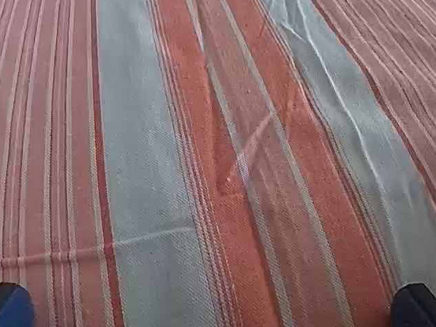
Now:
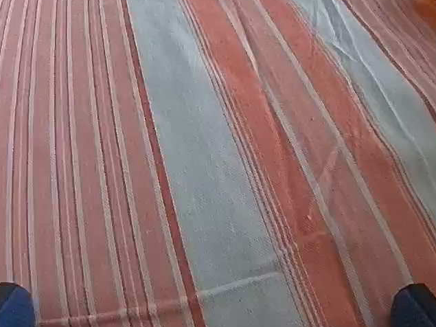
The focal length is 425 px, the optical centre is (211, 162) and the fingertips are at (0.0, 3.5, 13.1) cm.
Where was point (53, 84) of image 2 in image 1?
[19, 60]
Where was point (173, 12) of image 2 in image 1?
out of view
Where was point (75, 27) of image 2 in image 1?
[46, 9]
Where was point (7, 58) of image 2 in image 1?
out of view
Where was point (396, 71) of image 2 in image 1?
[344, 51]
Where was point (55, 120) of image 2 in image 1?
[16, 91]
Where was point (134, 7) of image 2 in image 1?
out of view
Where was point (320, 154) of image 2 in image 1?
[250, 123]
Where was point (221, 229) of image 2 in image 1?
[143, 187]
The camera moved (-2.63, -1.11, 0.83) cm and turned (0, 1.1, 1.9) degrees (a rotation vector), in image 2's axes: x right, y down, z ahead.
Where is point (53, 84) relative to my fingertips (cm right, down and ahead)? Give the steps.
Same point in image 1: (19, 60)
Lens distortion: too large to triangulate
Depth by eye: about 16.0 cm
Right of the camera: about -6.3 cm
Down from the camera: about -3.1 cm
Offset = (right, down, depth) - fingertips = (-6.3, -3.1, 16.0) - (0.0, 3.5, 13.1) = (-6.3, -6.6, 2.9) cm
Between the fingers? no
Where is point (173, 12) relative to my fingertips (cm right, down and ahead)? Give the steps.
Same point in image 1: out of view, so can't triangulate
Depth by eye: about 18.6 cm
Right of the camera: about -1.7 cm
Down from the camera: about -6.9 cm
Offset = (right, down, depth) - fingertips = (-1.7, -6.9, 18.6) - (0.0, 3.5, 13.1) = (-1.7, -10.4, 5.5) cm
Between the fingers? no
